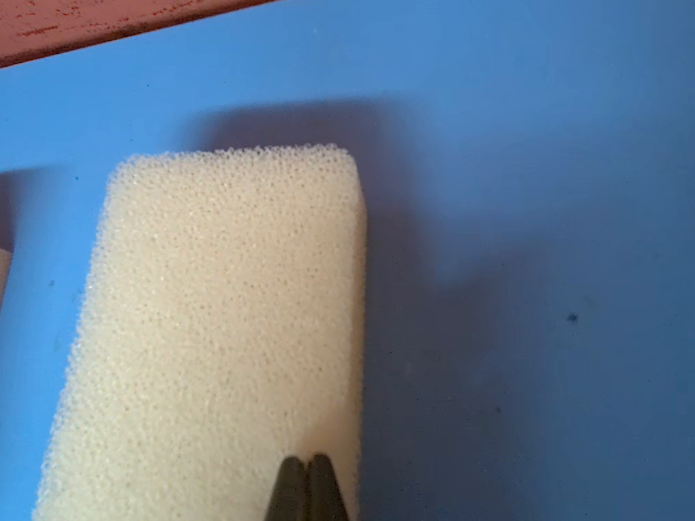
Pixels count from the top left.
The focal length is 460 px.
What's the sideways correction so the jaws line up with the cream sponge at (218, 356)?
16 millimeters left

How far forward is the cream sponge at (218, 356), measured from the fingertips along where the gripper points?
17 millimeters

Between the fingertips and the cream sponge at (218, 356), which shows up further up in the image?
the cream sponge at (218, 356)

